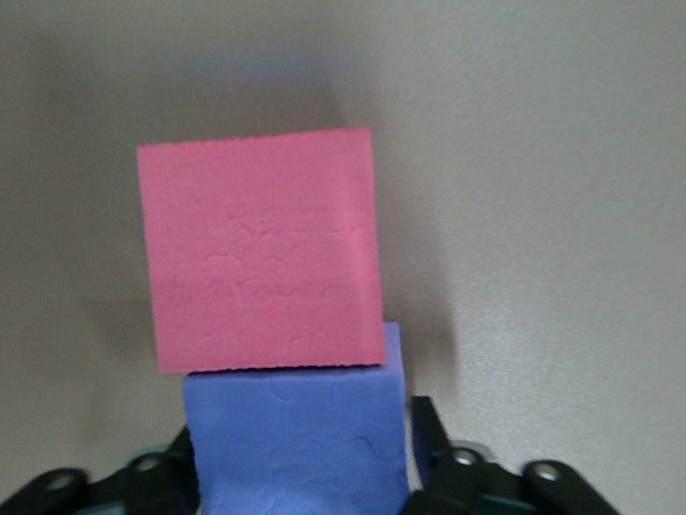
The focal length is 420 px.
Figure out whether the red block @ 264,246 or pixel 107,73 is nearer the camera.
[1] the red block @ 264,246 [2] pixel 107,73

1

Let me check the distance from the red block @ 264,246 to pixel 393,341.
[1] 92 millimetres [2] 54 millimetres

2

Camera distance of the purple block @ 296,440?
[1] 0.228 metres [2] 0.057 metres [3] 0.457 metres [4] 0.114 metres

4

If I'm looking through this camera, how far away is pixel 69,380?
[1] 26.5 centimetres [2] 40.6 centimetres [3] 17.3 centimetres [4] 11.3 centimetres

3

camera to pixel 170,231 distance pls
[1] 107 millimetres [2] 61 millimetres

1

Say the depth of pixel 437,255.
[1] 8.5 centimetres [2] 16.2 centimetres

2

